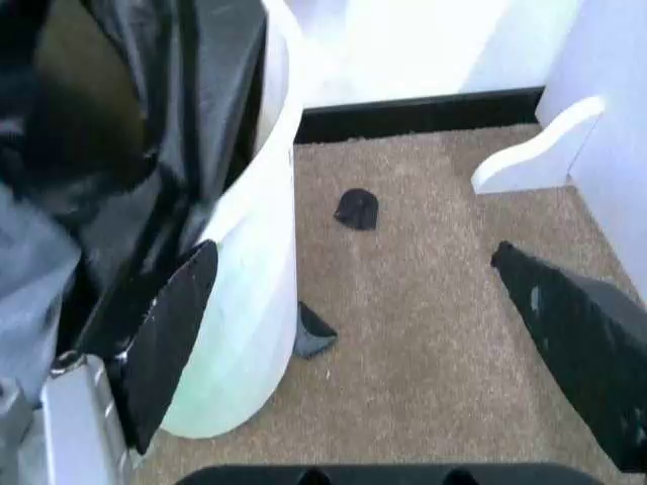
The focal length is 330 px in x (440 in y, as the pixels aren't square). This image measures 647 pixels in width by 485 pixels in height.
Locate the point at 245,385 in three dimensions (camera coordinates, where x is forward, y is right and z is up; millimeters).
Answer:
(304, -69, -99)

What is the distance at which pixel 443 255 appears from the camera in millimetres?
456

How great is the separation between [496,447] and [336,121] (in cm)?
40.2

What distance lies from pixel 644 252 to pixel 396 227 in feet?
0.94

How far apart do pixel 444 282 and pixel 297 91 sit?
32.2 centimetres

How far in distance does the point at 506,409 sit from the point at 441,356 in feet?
0.26

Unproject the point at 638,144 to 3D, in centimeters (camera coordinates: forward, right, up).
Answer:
(38.2, 37.4, 8.6)

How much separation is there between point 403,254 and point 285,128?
0.32 meters

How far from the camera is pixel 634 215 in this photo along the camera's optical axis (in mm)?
390

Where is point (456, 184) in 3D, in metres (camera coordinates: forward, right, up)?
(0.512, 0.214, 0.069)

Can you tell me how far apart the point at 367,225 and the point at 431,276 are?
104 mm

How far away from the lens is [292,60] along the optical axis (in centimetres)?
20.5

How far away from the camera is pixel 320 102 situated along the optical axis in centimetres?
52.1

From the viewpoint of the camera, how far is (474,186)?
0.50 metres

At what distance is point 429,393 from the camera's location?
37.5 centimetres

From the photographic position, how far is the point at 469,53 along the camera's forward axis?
0.48 meters

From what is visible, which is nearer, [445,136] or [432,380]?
[432,380]

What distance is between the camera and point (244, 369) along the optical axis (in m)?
0.28

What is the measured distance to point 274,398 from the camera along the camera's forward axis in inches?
14.82

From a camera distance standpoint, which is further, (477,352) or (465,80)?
(465,80)

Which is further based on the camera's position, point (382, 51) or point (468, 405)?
point (382, 51)
